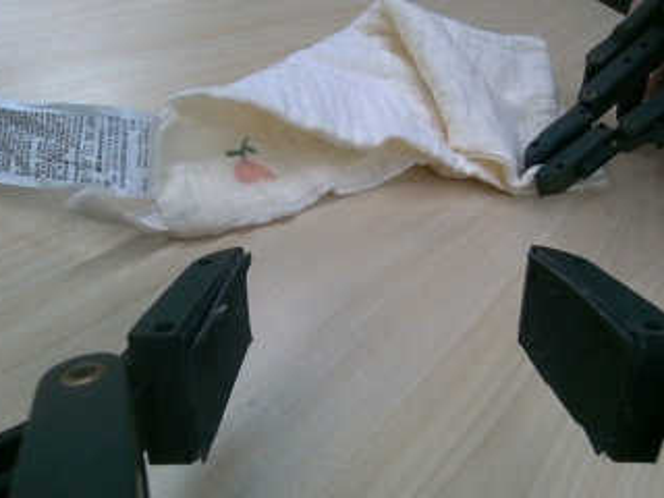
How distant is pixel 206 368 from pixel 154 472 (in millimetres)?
69

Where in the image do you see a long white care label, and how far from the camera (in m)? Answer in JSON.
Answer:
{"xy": [32, 140], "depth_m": 0.177}

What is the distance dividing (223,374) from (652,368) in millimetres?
69

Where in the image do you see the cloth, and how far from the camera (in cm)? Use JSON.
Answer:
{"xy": [360, 125], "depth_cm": 21.8}

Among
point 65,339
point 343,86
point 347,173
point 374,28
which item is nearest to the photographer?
point 65,339

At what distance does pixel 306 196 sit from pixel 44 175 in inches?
4.00

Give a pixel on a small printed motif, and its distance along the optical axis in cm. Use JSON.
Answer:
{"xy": [252, 169], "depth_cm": 19.6}

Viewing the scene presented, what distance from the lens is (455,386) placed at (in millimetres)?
160

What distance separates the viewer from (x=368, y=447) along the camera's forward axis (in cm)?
14.1

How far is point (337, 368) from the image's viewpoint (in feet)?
0.508

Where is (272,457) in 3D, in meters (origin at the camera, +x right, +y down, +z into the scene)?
(-0.017, 0.062, 0.133)

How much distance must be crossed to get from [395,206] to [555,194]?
0.088 meters

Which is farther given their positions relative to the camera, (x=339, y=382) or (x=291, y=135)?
(x=291, y=135)

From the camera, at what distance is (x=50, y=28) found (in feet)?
0.763

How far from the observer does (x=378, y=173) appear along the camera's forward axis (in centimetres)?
22.0

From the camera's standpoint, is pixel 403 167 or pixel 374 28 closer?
pixel 403 167

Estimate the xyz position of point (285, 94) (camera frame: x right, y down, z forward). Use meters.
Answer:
(-0.021, -0.070, 0.204)

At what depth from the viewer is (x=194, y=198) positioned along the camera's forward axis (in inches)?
7.08

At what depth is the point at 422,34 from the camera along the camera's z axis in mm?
253

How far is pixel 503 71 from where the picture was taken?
0.964 ft
